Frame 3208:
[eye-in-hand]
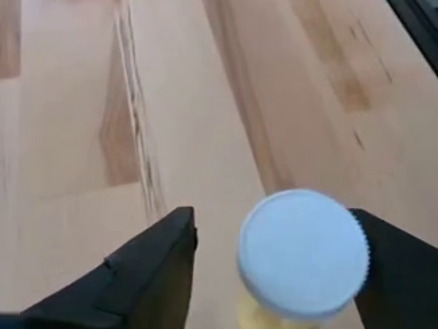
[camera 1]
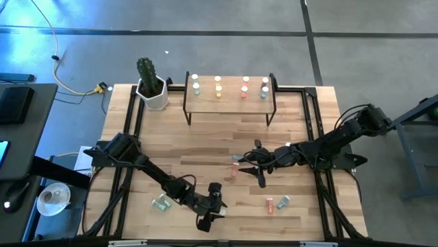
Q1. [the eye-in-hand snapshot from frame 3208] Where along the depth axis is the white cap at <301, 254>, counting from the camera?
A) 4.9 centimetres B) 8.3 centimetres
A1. B) 8.3 centimetres

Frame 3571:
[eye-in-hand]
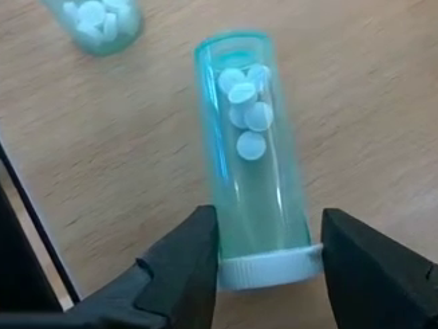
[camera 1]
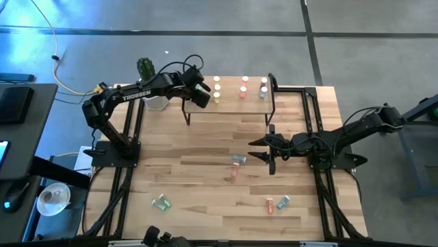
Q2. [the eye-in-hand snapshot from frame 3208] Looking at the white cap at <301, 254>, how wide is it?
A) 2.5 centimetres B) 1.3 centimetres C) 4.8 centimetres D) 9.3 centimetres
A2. A) 2.5 centimetres

